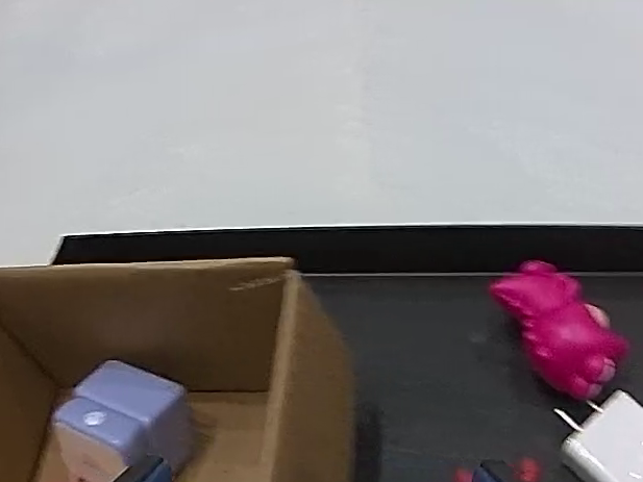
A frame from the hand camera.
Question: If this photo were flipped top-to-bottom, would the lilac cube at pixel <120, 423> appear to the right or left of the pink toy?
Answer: Left.

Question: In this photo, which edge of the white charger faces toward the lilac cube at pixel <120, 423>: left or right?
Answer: Left.

